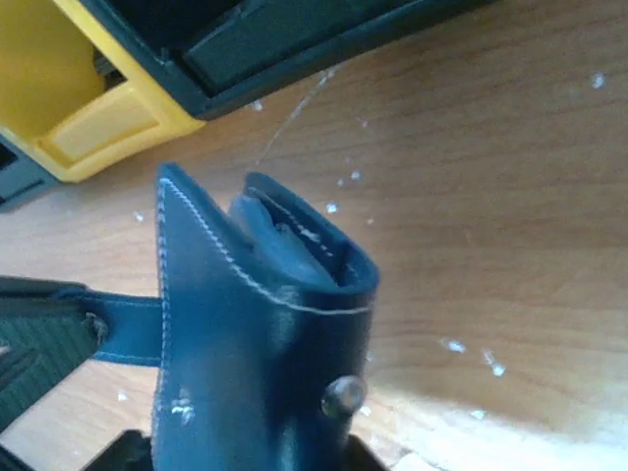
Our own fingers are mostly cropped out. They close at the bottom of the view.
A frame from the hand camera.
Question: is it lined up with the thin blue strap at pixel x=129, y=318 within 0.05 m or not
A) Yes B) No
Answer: A) Yes

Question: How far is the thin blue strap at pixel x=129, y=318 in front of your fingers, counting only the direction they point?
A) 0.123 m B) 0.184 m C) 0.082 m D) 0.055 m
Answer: D) 0.055 m

